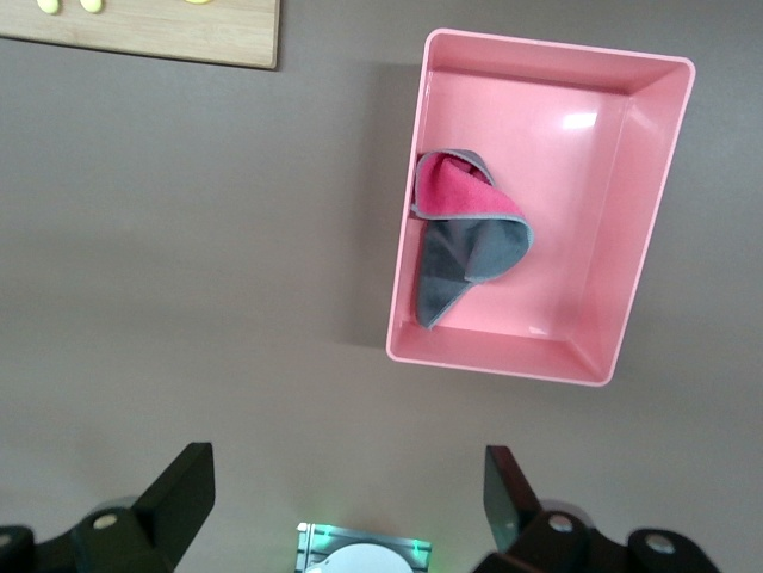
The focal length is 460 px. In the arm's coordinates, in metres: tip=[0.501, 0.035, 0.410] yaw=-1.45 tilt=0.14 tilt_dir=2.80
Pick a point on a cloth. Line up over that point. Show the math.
Cloth: at (467, 227)
Where the gripper would land: (392, 258)
Error right in the picture ~ 0.088 m
Error up in the picture ~ 0.038 m
Picture right, in the arm's axes = (cos(yaw), sin(yaw)) = (cos(-1.45), sin(-1.45)) = (0.121, -0.993)
Picture up, in the arm's axes = (-sin(yaw), cos(yaw)) = (0.993, 0.121)
Move = error right * picture right + error up * picture up = 0.088 * (0.121, -0.993) + 0.038 * (0.993, 0.121) = (0.048, -0.083) m
Target = tip + move = (0.501, 0.035) + (0.048, -0.083) = (0.549, -0.048) m
Distance to move = sqrt(0.048**2 + (-0.083)**2) = 0.096 m
Lined up already (within 0.02 m)? 0.096 >= 0.02, so no
